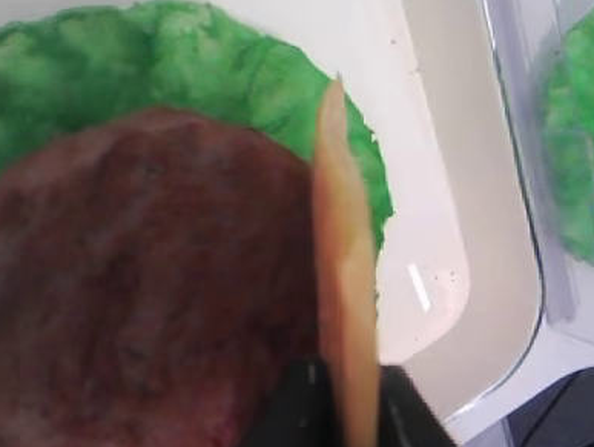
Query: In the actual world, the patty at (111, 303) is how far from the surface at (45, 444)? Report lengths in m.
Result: 0.031 meters.
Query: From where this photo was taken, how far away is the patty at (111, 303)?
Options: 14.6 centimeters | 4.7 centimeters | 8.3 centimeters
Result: 14.6 centimeters
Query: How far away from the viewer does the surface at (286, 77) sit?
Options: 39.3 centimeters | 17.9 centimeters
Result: 17.9 centimeters
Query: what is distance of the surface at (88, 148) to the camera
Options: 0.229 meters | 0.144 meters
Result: 0.144 meters
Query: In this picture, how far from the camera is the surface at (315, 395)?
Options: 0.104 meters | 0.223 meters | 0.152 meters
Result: 0.104 meters
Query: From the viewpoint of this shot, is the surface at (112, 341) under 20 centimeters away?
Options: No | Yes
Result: Yes
